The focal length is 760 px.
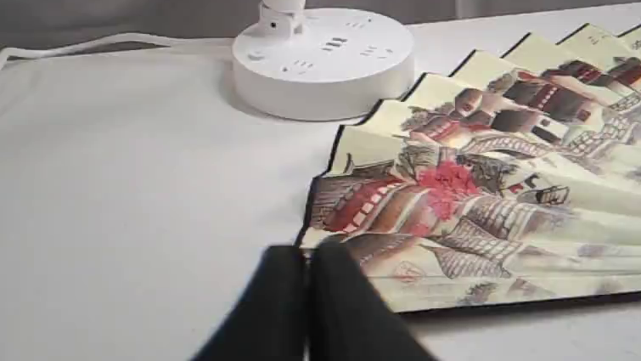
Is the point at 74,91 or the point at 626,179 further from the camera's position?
the point at 74,91

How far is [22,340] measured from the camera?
0.393 m

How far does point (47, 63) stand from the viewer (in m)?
0.678

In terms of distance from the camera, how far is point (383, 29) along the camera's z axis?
24.79 inches

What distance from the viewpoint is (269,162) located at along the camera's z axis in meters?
0.526

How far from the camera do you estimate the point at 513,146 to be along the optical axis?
511mm

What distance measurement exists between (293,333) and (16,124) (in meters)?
0.549

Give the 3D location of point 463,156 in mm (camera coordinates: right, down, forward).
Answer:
(92, -16, 496)

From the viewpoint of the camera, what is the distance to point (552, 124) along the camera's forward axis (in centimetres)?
53.3

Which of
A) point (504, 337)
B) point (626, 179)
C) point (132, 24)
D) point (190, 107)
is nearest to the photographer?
point (504, 337)

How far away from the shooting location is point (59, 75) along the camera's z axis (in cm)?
65.6

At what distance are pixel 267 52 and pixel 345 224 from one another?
200mm

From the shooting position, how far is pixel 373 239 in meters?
0.442

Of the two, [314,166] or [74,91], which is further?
[74,91]

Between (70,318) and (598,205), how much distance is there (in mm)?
303

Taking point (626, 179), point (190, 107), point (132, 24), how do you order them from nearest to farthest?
point (626, 179), point (190, 107), point (132, 24)

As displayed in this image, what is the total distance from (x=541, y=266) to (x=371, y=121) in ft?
0.562

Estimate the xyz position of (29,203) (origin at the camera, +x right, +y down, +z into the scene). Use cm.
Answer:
(-18.9, 1.5, 49.5)

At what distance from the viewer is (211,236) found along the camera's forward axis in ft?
1.506

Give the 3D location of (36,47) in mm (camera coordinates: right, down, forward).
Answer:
(-571, -268, 1511)

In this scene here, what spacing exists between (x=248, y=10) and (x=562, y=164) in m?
1.097

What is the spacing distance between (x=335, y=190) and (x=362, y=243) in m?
0.051

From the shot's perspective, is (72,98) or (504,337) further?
(72,98)
